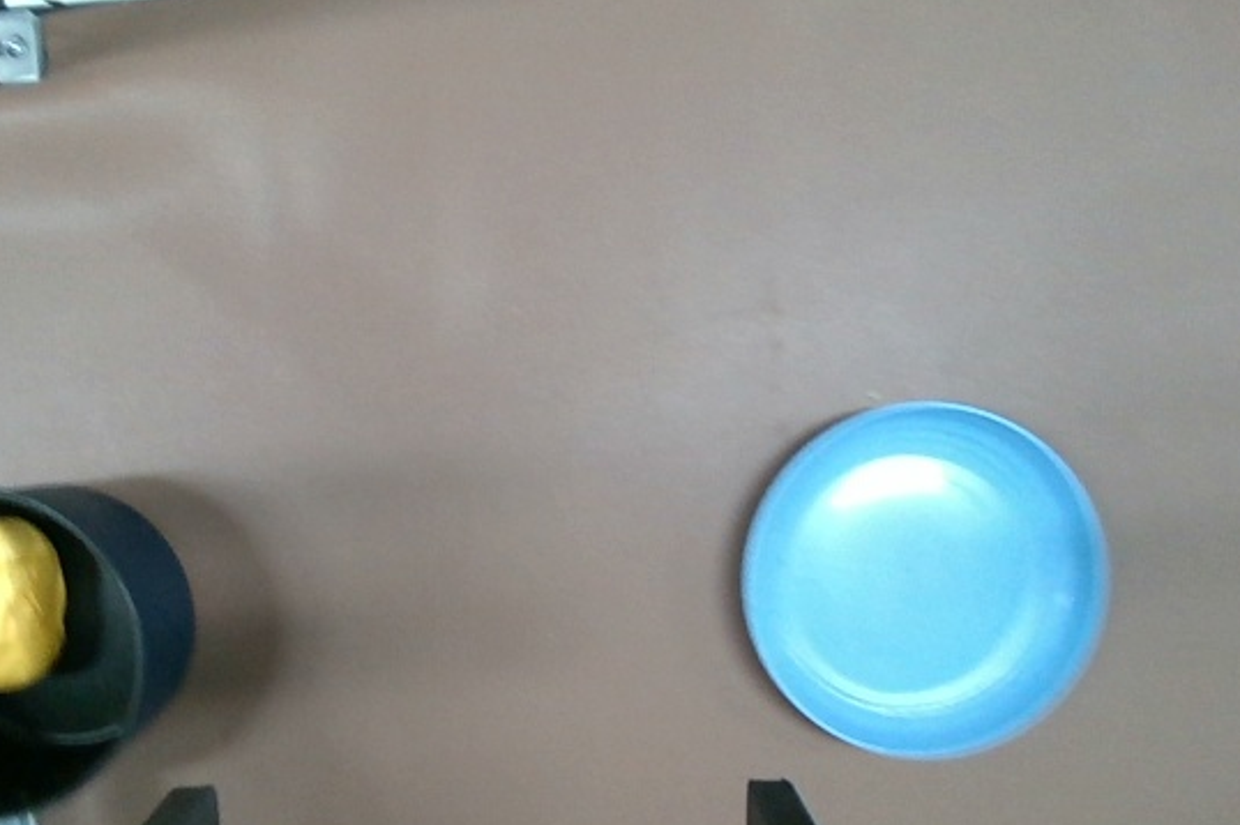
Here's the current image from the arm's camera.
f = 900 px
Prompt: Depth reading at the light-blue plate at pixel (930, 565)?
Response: 50.5 centimeters

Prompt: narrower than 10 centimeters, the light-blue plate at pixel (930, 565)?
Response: no

